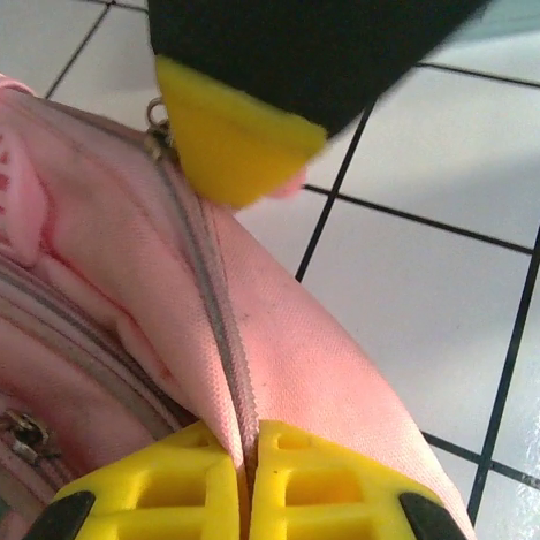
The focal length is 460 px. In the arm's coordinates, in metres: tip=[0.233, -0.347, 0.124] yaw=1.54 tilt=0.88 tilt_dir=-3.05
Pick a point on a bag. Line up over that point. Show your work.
Bag: at (66, 307)
Spot straight below the gripper: (270, 461)
Offset right in the picture ≈ -0.052 m
Offset up in the picture ≈ 0.037 m
Picture right, in the arm's axes = (cos(yaw), sin(yaw)) = (cos(1.54), sin(1.54)) = (0.031, 1.000)
Picture up, in the arm's axes = (-sin(yaw), cos(yaw)) = (-1.000, 0.031)
Move = offset right × picture right + offset up × picture up = -0.052 × (0.031, 1.000) + 0.037 × (-1.000, 0.031) = (-0.039, -0.051) m
Goal = tip + move = (0.233, -0.347) + (-0.039, -0.051) = (0.194, -0.398) m
Distance to move = √((-0.039)² + (-0.051)²) = 0.064 m
Lined up already (within 0.02 m)? 0.064 ≥ 0.02, so no
